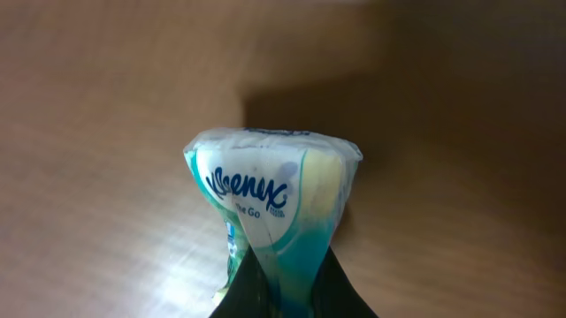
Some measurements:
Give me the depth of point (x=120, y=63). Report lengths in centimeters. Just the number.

12.2

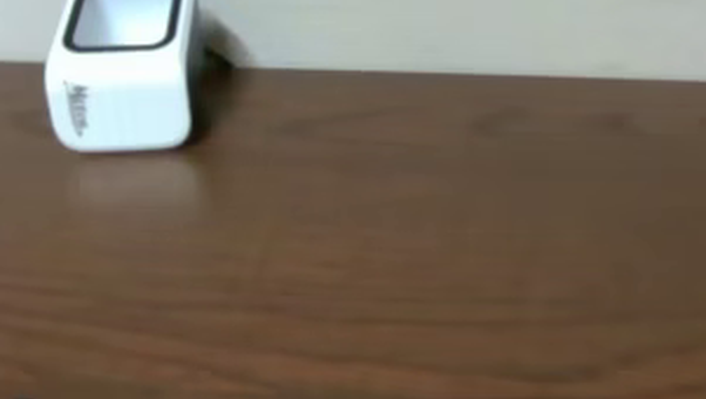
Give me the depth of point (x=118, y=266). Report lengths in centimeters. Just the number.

40.8

